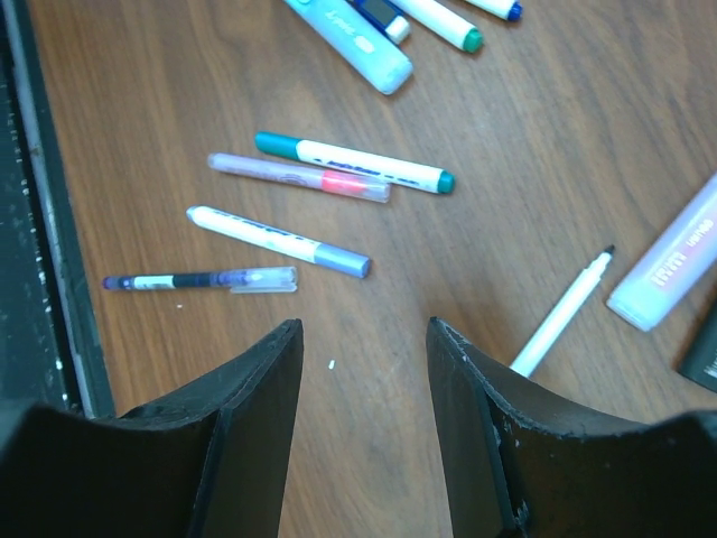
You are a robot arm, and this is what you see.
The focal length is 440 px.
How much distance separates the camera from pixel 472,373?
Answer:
about 9.6 centimeters
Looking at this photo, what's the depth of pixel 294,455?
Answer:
about 25.9 centimeters
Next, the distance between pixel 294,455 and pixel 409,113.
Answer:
about 21.0 centimeters
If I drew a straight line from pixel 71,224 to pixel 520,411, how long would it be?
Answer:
about 35.4 centimeters
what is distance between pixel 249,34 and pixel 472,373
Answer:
about 27.9 centimeters
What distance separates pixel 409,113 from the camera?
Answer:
about 25.2 centimeters
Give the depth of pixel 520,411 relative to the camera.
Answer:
about 7.4 centimeters
